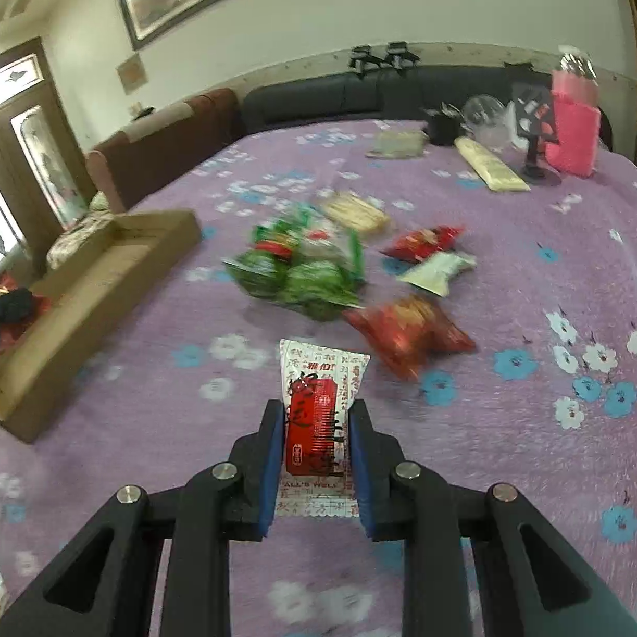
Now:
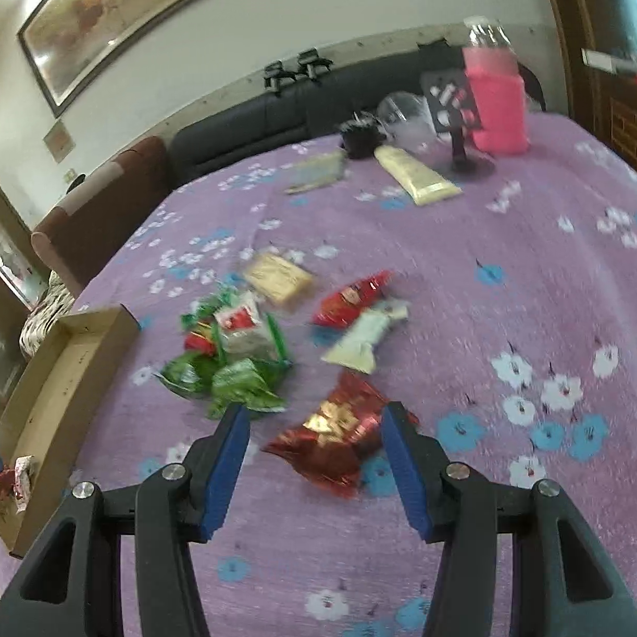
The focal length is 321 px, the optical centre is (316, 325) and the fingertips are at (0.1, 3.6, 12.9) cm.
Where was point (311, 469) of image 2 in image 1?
[384, 351]
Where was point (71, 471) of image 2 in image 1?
[94, 354]
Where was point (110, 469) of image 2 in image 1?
[144, 352]
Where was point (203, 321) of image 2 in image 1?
[280, 232]
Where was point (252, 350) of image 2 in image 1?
[332, 257]
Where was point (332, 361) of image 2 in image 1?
[406, 281]
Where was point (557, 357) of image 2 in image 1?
[598, 330]
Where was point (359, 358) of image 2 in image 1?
[433, 283]
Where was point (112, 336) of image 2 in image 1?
[171, 239]
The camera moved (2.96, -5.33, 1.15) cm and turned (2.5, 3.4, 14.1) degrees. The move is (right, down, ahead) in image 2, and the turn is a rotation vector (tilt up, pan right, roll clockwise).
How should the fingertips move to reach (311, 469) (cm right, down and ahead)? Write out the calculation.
Match in image 1: (384, 351)
Lens distortion: too large to triangulate
Depth by eye ≈ 15.0 cm
Right of the camera ≈ -0.2 cm
Down from the camera ≈ 7.3 cm
Offset = (right, down, depth) - fingertips = (-0.2, 7.3, 15.0) - (0.1, 3.6, 12.9) = (-0.3, 3.7, 2.1) cm
If I closed now, would that point be between the fingertips? no
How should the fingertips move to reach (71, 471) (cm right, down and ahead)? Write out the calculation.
Match in image 1: (94, 354)
Lens distortion: too large to triangulate
Depth by eye ≈ 21.4 cm
Right of the camera ≈ -23.3 cm
Down from the camera ≈ 13.9 cm
Offset = (right, down, depth) - fingertips = (-23.3, 13.9, 21.4) - (0.1, 3.6, 12.9) = (-23.4, 10.3, 8.5) cm
If I closed now, would that point be between the fingertips? no
